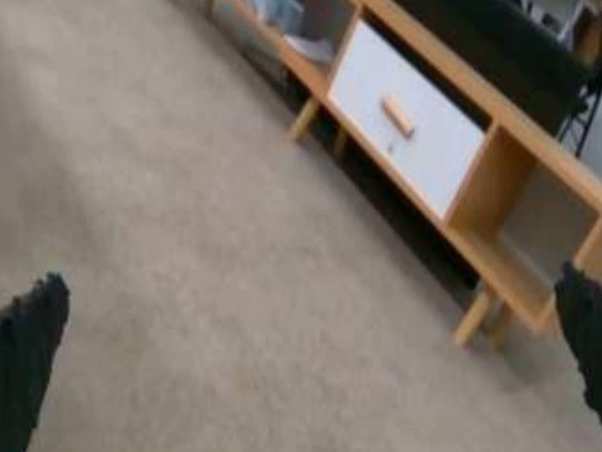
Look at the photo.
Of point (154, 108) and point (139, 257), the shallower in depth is point (139, 257).
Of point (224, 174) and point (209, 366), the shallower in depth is point (209, 366).
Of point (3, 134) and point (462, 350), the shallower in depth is point (3, 134).
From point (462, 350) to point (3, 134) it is 106.8 cm.
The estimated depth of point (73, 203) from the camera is 103.6 cm.
